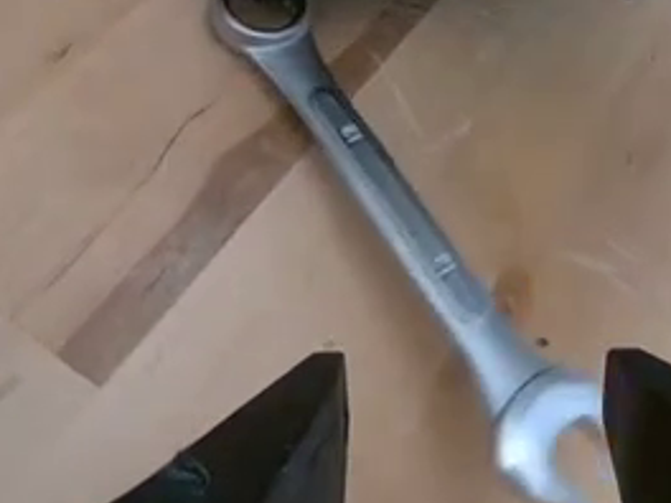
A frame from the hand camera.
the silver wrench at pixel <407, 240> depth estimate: 157 mm.
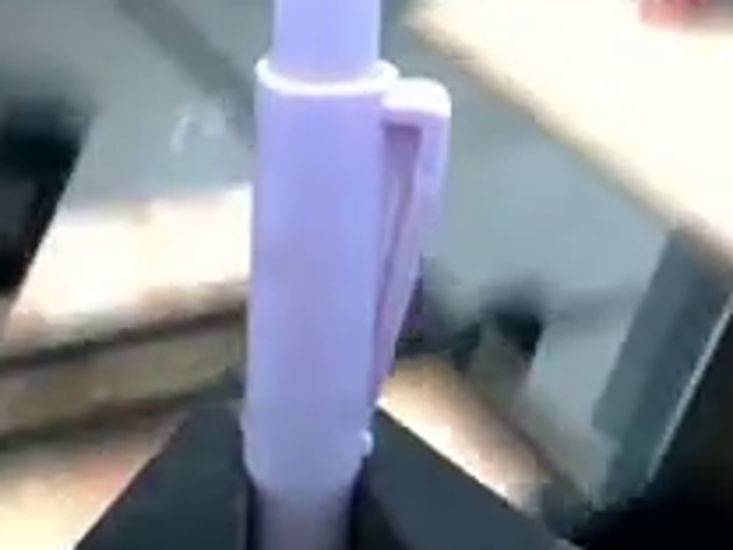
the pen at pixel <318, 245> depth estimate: 81 mm.
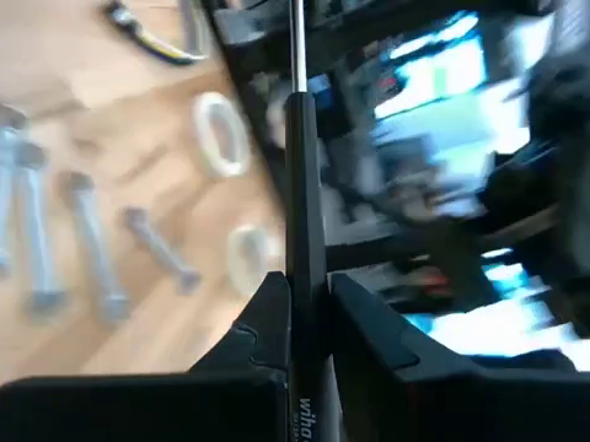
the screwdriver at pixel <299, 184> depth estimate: 104 mm.
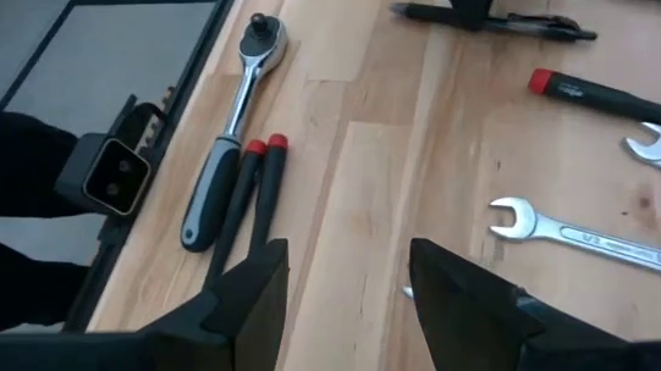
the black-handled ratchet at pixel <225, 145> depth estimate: 270 mm.
